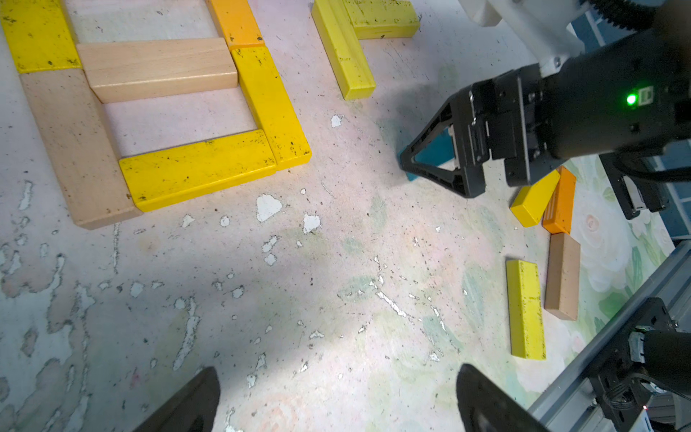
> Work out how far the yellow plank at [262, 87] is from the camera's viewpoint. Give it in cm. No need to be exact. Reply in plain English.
In this image, the depth of the yellow plank at [262, 87] is roughly 18 centimetres.
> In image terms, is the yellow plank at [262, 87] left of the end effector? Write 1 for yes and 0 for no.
1
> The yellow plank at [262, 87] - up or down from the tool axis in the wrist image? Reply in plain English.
In the camera picture, the jaws need to travel toward the yellow plank at [262, 87] by going up.
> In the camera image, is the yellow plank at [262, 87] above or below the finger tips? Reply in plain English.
The yellow plank at [262, 87] appears above the finger tips in the camera image.
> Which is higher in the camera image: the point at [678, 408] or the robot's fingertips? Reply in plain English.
The robot's fingertips are higher in the camera image.
